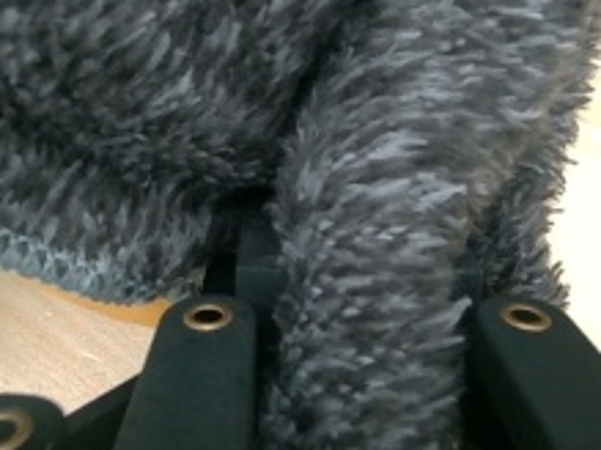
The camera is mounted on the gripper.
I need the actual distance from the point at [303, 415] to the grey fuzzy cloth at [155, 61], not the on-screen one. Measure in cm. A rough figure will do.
5
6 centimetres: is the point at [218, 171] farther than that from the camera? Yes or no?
Yes
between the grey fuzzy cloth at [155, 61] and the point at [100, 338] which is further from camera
point at [100, 338]
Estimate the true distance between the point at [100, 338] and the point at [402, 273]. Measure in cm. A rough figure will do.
12
